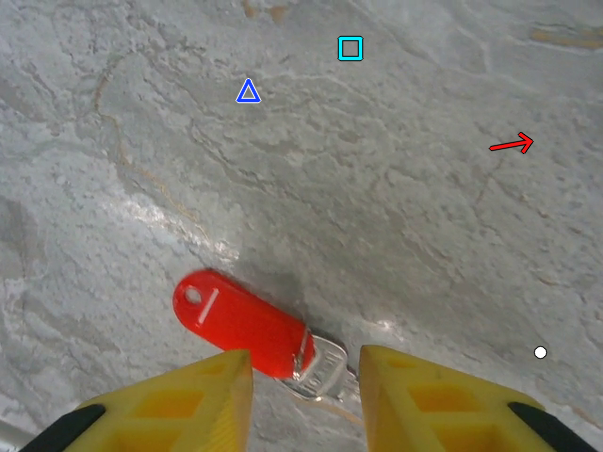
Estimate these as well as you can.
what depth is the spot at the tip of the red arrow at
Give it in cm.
9.9
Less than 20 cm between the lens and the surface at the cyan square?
Yes.
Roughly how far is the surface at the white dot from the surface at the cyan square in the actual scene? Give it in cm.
10.8
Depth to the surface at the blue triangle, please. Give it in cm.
10.2
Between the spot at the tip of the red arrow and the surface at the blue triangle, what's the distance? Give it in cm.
7.9
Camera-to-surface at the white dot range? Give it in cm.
11.4
